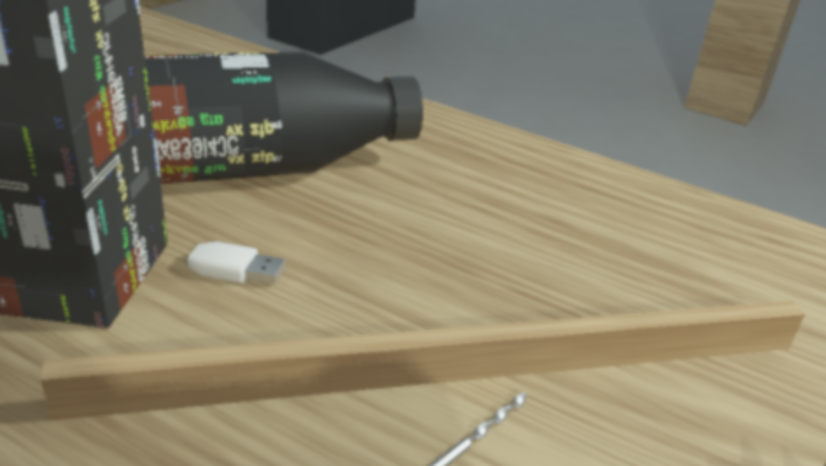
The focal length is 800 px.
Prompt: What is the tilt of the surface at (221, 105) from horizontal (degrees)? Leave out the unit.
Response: 57

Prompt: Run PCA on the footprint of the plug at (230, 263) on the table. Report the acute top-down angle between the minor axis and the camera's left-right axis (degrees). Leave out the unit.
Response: 81

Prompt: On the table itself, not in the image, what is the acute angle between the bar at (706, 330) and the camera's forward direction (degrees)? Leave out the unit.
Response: 75

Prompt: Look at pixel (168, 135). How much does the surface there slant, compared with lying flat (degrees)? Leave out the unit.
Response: 79

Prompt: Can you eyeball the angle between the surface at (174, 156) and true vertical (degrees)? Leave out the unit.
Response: 10

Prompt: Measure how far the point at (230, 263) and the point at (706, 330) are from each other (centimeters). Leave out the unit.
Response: 17.6

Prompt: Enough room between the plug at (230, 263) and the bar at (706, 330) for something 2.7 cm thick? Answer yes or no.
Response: Yes

